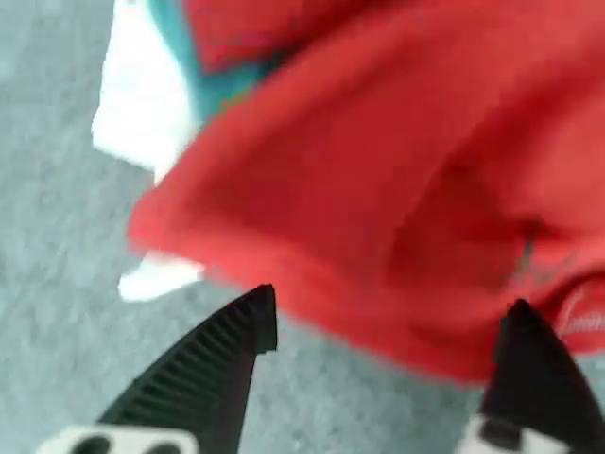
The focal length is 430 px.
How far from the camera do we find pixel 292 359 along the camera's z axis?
21.9 cm

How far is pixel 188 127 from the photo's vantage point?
0.607ft

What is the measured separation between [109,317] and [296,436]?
11.6 centimetres

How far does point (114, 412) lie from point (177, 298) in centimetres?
13.2

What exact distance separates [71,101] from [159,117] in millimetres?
39

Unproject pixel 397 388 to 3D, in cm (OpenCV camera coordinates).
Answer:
(5.0, 8.4, 22.1)

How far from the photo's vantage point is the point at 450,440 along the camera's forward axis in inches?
9.01

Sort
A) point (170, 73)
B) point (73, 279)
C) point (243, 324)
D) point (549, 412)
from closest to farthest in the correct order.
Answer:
point (549, 412)
point (243, 324)
point (170, 73)
point (73, 279)

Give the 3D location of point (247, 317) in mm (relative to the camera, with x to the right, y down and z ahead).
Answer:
(-15, 24, 114)

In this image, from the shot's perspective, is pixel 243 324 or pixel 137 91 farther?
pixel 137 91

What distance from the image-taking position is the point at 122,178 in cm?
19.6

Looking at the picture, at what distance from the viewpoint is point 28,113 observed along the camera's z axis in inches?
7.43

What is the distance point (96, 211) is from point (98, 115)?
0.044 metres

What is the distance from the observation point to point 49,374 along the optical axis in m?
0.225

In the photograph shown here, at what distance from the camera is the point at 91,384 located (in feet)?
0.740

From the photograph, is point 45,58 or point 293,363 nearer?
point 45,58

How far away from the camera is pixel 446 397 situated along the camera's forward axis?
0.222 meters
